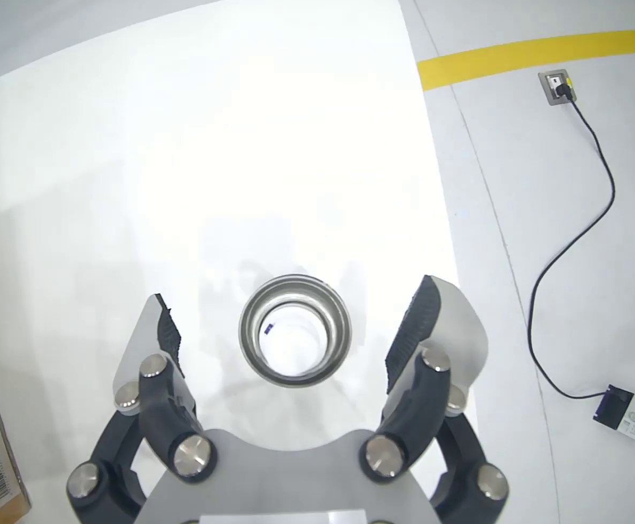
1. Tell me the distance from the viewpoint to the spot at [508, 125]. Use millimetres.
808mm.
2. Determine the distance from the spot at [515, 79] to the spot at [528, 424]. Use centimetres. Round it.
107cm.
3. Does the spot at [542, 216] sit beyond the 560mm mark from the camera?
Yes.
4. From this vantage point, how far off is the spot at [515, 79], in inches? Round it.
32in.
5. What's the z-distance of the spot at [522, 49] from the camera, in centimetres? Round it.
84cm.
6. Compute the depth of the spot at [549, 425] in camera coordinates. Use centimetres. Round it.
78cm.
